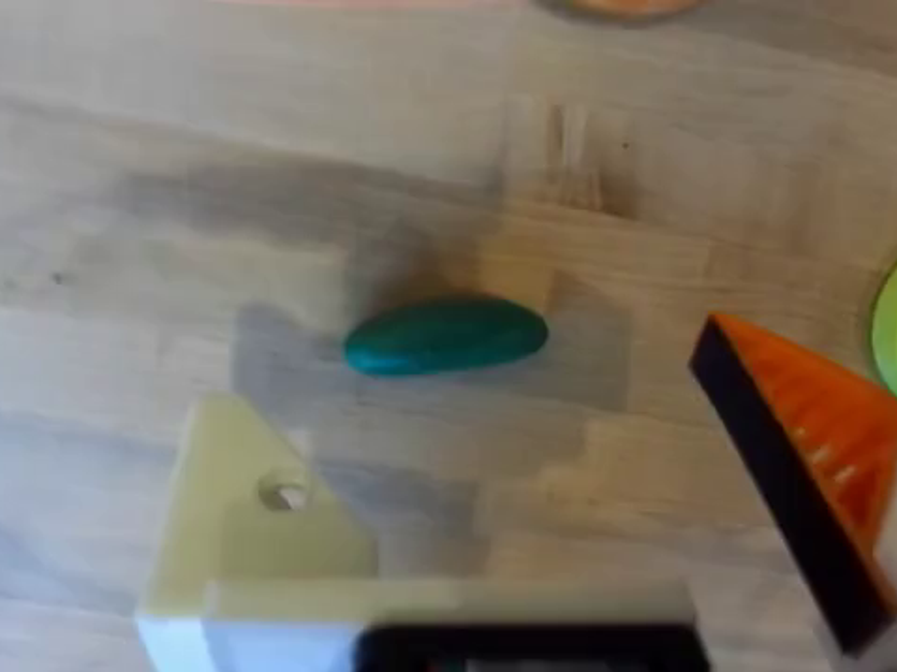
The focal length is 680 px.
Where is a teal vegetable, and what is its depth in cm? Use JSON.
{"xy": [446, 337], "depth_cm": 29.1}
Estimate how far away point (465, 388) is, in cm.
31.9
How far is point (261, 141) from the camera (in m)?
0.307
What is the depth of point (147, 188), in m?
0.300
